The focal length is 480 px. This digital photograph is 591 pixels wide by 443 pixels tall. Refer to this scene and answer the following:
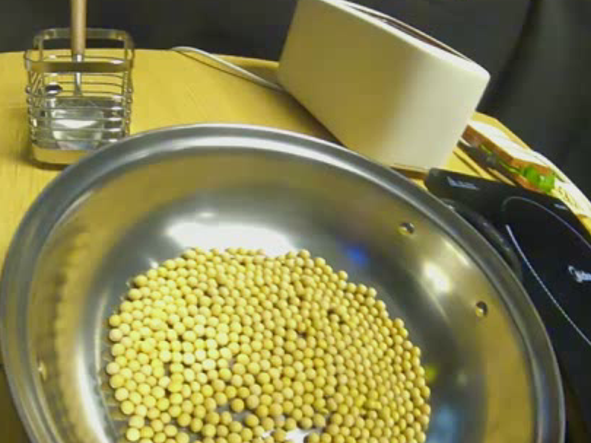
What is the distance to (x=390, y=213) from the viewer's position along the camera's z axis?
1.061ft

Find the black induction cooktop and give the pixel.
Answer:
[582,303]

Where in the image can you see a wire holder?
(79, 93)

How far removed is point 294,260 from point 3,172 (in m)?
0.227

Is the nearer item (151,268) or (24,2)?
(151,268)

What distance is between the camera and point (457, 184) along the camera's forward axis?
403 mm

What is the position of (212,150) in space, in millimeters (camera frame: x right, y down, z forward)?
(-46, -47, 275)

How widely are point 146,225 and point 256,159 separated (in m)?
0.084

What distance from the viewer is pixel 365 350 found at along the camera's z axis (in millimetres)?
274

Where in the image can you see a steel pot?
[40, 251]

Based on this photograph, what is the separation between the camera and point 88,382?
18.1 cm

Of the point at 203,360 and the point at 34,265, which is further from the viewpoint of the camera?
the point at 203,360

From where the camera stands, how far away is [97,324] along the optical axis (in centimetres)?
20.7

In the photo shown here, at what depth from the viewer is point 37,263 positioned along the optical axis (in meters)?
0.164

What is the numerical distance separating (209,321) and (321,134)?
0.336 metres

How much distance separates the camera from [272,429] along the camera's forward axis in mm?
209

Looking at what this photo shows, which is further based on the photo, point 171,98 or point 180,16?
point 180,16

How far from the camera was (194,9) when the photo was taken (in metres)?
0.689

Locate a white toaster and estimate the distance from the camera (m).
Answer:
(383, 77), 0.426 m

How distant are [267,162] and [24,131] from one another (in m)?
0.232

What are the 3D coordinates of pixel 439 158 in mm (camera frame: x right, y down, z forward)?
(158, -83, 478)
